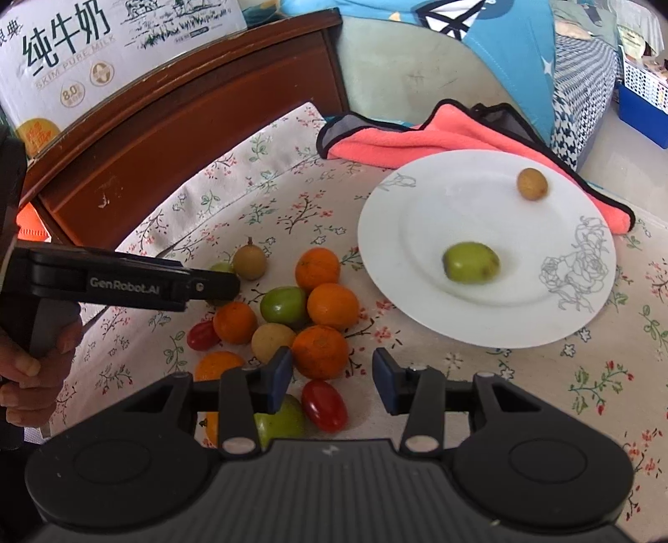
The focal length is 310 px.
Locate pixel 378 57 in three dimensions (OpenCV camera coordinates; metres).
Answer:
(0.069, -0.310, 0.347)

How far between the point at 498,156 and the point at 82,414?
458mm

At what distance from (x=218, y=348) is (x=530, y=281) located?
221mm

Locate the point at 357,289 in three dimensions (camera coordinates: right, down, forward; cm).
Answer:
(2.0, 0.6, 21.3)

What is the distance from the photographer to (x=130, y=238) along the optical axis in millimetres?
301

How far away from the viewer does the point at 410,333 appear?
0.182m

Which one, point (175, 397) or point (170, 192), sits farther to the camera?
point (170, 192)

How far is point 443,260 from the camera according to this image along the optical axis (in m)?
0.189

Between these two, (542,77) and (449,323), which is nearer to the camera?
(449,323)

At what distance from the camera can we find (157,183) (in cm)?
31.7

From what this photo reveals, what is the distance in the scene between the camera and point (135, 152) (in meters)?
0.281

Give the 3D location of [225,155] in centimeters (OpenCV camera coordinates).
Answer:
(-12.7, -15.3, 34.3)

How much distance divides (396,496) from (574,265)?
0.209 m

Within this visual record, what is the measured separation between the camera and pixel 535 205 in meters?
0.213

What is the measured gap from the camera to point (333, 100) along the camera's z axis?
0.429 m

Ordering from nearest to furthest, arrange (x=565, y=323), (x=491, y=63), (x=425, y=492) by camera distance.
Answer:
(x=425, y=492)
(x=565, y=323)
(x=491, y=63)

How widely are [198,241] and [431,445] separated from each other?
1.005ft

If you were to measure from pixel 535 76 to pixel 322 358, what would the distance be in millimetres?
339

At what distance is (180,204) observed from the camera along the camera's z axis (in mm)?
321

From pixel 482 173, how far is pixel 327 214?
15.1cm

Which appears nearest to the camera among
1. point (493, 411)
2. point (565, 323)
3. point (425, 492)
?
point (425, 492)

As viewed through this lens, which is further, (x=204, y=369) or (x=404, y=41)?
(x=404, y=41)

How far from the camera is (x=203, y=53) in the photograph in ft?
0.847
